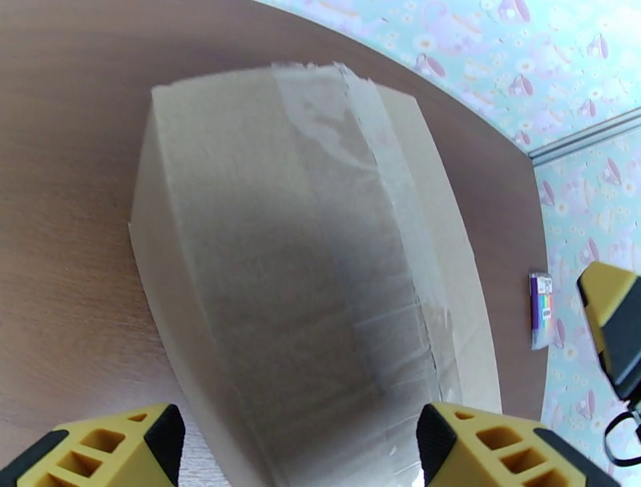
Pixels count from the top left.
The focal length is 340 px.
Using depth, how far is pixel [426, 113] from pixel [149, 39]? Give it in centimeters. 37.0 centimeters
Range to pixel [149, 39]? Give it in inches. 10.1 inches
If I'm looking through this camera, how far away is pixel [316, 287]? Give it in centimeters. 10.7 centimeters
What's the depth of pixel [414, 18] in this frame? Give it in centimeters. 37.0 centimeters
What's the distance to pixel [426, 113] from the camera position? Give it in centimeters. 42.6 centimeters
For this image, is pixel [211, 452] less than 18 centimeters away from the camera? No
